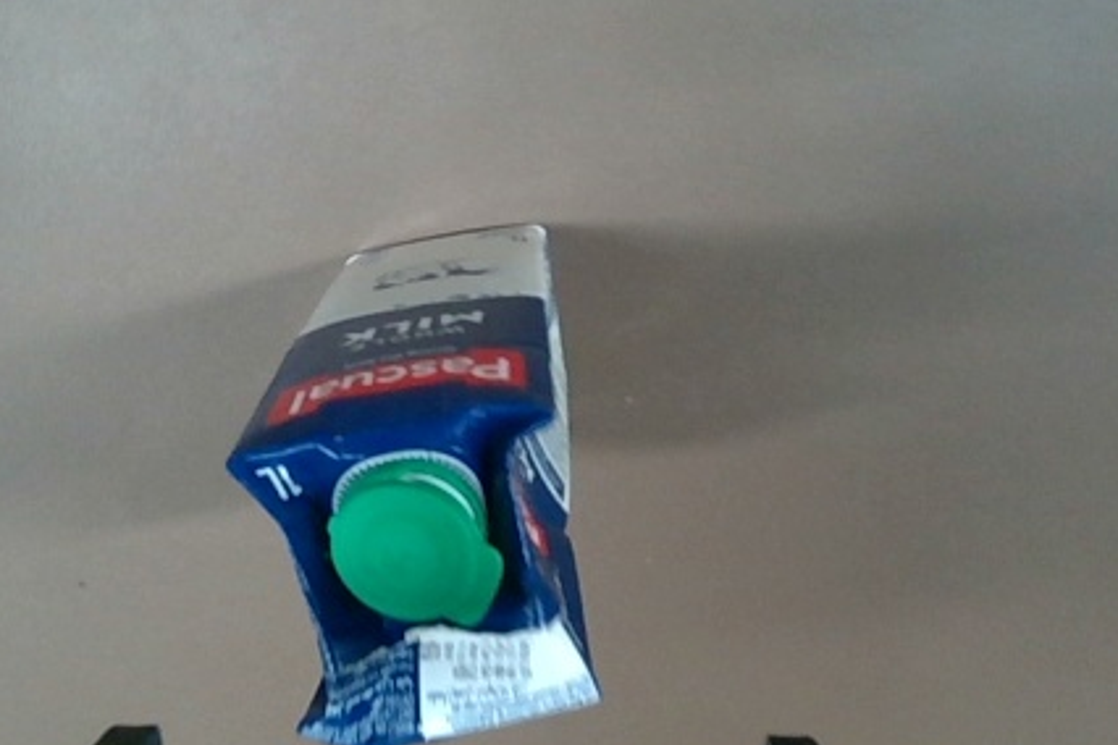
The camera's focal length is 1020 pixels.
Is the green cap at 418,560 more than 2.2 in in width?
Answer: no
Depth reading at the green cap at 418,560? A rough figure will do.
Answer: It's 8 in away.
